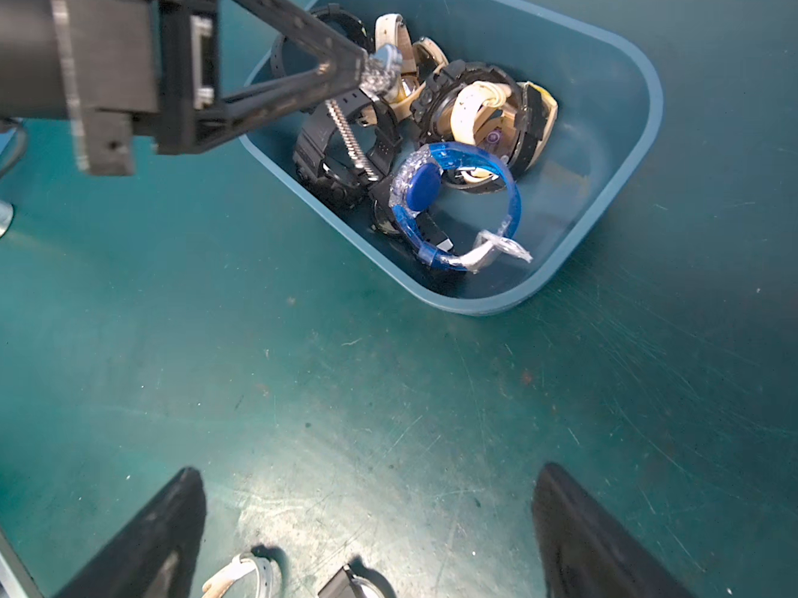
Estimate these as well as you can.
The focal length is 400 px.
- what correction lines the end effector up with the blue-grey storage box @ (596,73)? horizontal and vertical
1) left: 5in, then down: 3in
2) left: 5in, then up: 3in
3) right: 5in, then up: 3in
4) right: 5in, then down: 3in
- 3
- how far is the blue-grey storage box @ (596,73) in front of gripper along the direction its pointing
1) 4in
2) 14in
3) 26in
4) 8in
- 4
